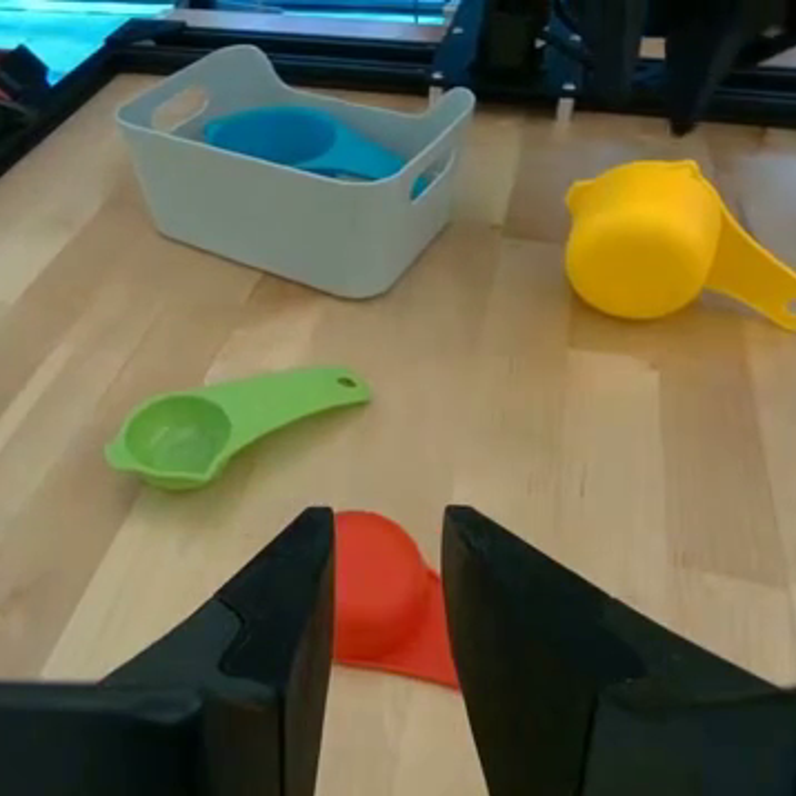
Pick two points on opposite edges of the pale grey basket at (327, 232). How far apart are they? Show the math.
True size ~ 20.4 cm
Opposite edges: (122, 135), (449, 202)
Size in pixels = sqrt((449 - 122)**2 + (202 - 135)**2) = 334 px
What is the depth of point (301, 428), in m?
0.36
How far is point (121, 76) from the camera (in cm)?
67.6
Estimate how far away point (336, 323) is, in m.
0.42
